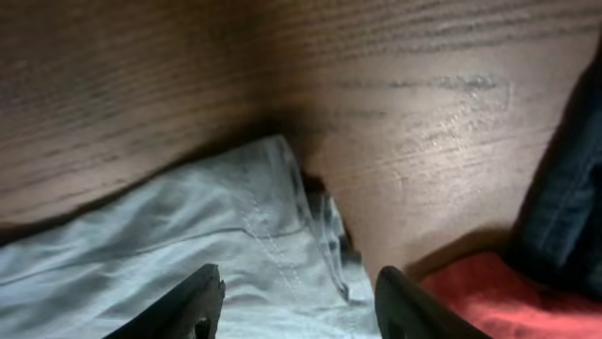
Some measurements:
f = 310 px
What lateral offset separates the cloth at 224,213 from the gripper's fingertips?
Left: 0.028 m
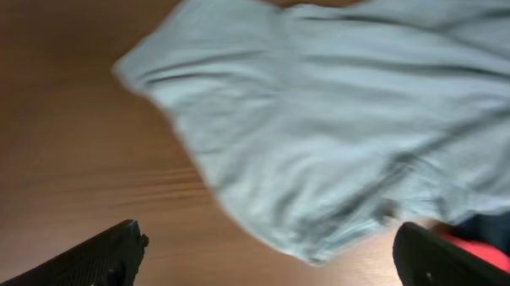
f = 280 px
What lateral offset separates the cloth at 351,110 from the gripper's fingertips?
Right: 0.099 m
